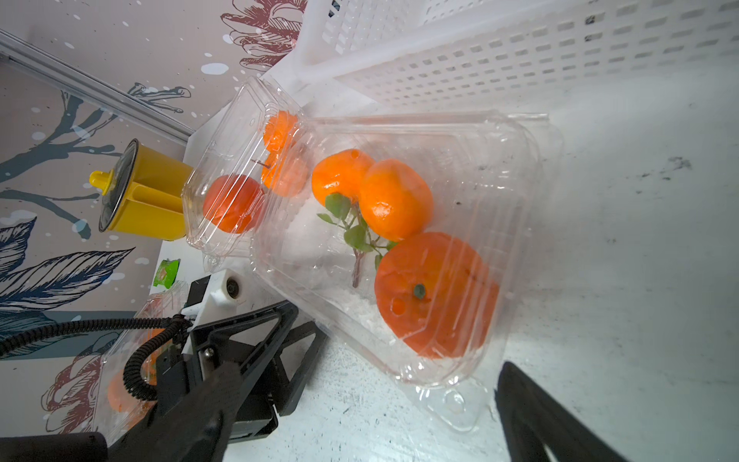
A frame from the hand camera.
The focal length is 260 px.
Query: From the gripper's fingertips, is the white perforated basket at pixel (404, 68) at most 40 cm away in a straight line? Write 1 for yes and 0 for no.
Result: 1
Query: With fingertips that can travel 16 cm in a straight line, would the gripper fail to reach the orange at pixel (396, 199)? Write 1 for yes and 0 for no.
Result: 0
